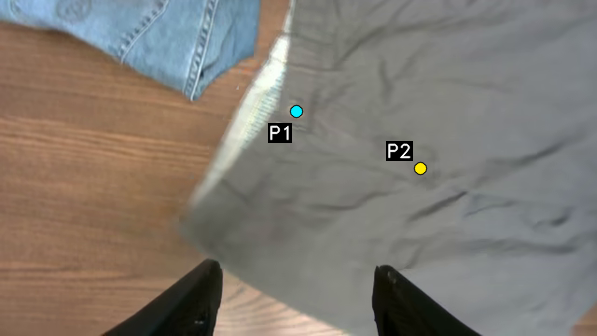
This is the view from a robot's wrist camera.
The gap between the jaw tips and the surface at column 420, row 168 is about 12.7 inches.
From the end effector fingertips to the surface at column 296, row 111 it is 11.3 inches.
